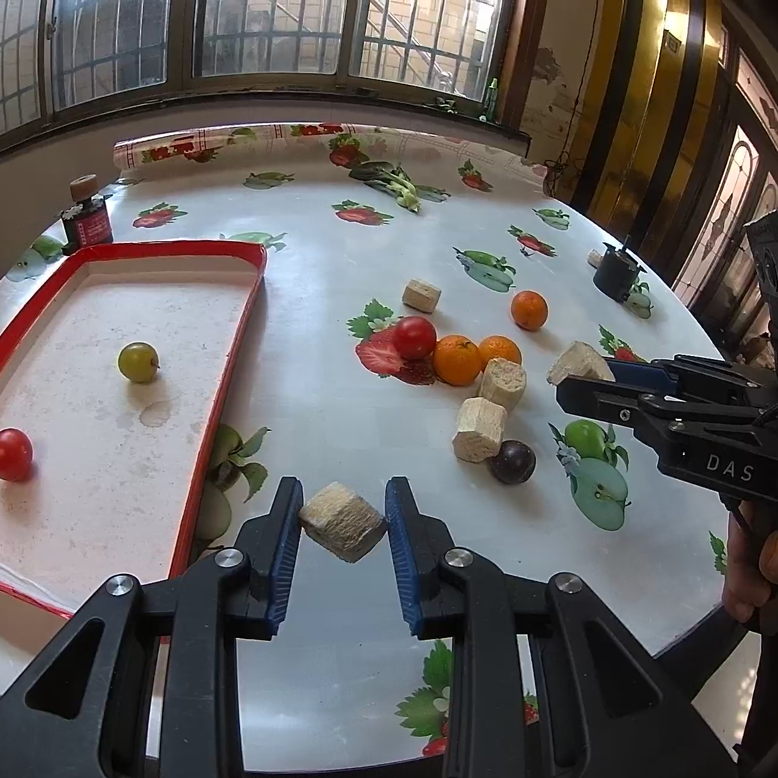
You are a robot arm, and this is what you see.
Query: The dark jar is the goal; which way does the beige block @ (479, 435) move relative to the camera: farther or closer?
Result: farther
Query: Which way, left or right, should the dark jar be dragged across the image to reach the beige block @ (479, 435)?
Result: right
Query: Say whether the beige block @ (479, 435) appears up or down from the dark jar in the image.
Result: down
